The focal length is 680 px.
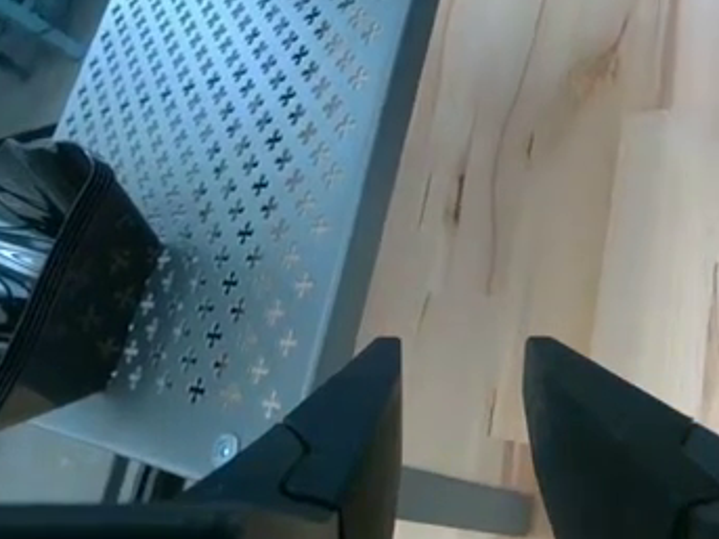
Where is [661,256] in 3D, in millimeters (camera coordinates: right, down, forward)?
(120, -5, 261)

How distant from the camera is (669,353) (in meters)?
0.25

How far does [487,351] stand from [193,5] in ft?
0.65

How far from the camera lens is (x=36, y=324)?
0.20 m

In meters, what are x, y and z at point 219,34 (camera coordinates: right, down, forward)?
(-0.056, -0.093, 0.272)

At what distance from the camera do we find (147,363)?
0.22 metres

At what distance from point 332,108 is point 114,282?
8.8 centimetres

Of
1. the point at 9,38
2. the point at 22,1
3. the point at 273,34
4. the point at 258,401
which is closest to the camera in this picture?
the point at 258,401

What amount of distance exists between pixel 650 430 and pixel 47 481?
94.01 inches

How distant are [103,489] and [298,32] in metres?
1.98

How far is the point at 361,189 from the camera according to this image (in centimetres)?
18.3

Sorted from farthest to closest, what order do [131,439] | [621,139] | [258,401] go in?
[621,139]
[131,439]
[258,401]

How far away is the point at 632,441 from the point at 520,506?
204 millimetres

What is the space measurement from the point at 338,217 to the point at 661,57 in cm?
19.5

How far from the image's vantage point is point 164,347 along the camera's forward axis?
21.4 centimetres

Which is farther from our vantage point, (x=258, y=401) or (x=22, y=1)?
(x=22, y=1)

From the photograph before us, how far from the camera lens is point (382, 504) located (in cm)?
8.4

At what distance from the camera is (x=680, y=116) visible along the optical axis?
0.907 feet

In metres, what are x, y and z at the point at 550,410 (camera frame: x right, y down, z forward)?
(0.026, 0.019, 0.090)

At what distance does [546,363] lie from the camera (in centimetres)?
9.4

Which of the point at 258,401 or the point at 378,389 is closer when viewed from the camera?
the point at 378,389

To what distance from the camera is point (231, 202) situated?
220mm

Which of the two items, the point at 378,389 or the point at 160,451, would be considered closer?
the point at 378,389
